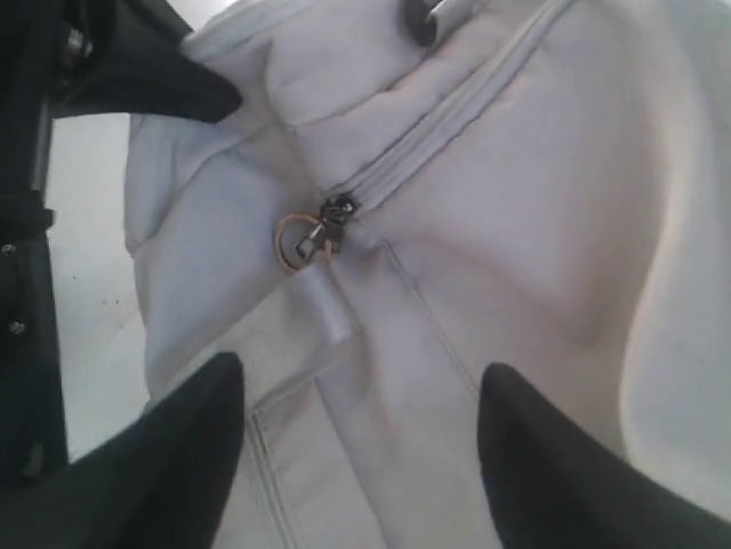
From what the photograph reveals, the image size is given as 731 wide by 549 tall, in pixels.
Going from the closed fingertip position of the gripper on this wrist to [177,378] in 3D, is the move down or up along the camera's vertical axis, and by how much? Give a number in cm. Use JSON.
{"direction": "down", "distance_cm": 3.1}

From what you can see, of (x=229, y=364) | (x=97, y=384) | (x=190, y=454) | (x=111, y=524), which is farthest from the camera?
(x=97, y=384)

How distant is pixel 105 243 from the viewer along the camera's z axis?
438 mm

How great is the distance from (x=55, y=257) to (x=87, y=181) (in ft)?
0.242

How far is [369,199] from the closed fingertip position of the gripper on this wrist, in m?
0.180

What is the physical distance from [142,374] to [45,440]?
0.242ft

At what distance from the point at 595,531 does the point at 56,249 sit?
18.26 inches

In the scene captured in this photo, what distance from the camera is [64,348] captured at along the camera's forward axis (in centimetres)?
39.6

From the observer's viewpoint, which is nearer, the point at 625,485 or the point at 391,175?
the point at 625,485

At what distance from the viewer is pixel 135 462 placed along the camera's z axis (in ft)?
0.247

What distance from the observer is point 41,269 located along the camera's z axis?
0.429 metres

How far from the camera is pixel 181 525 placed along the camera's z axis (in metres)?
0.084

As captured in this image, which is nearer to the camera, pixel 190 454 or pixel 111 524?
pixel 111 524

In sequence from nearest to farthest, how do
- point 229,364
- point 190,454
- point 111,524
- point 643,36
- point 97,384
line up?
point 111,524
point 190,454
point 229,364
point 643,36
point 97,384

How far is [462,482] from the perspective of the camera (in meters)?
0.247

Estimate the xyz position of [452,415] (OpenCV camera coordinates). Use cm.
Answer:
(4.1, 7.7, 26.2)

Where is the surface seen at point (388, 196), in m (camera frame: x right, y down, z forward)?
(0.013, -0.029, 0.296)

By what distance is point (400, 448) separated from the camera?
0.262 meters

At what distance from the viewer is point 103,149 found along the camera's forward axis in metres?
0.494

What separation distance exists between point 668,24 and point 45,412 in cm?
42.3

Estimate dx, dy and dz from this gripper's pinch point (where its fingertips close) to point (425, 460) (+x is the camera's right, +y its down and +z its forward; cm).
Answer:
(2.8, 6.3, 13.6)

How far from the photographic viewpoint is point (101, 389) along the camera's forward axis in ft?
1.227

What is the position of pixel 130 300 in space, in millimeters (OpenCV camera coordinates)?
(-168, 36, 406)

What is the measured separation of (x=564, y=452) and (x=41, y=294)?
429 mm

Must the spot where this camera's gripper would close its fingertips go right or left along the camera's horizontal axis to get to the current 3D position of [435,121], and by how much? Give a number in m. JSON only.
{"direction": "right", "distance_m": 0.036}

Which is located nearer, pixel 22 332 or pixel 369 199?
pixel 369 199
